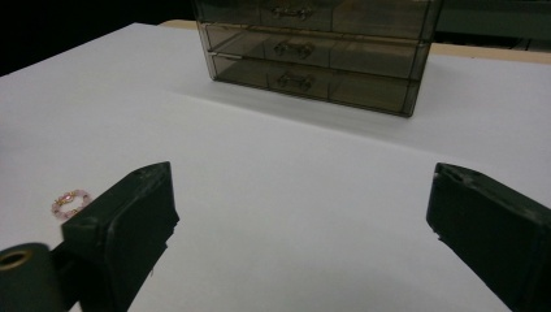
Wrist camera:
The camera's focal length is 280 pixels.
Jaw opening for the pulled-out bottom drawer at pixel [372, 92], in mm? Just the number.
30
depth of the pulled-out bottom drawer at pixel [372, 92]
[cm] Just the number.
26.3
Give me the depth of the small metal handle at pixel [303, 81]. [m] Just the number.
0.290
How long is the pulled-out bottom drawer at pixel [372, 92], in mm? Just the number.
224
